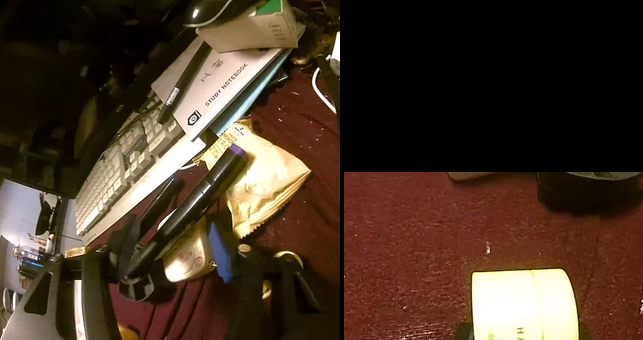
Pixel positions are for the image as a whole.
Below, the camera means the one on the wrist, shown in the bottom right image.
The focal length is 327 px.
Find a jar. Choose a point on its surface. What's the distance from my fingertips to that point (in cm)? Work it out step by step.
Where the fingertips would meet: pixel (523, 336), depth ≈ 13.1 cm
Jar: pixel (524, 326), depth ≈ 10.3 cm
Forward = object depth - fingertip depth = 10.3 - 13.1 = -2.8 cm
Right of the fingertips ≈ 0.0 cm
Down from the fingertips ≈ -1.0 cm
Distance = sqrt(forward^2 + right^2 + down^2) = sqrt((-2.8)^2 + 0.0^2 + (-1.0)^2) = 3.0 cm
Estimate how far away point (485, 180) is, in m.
0.17
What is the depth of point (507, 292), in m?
0.11
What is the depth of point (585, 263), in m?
0.15
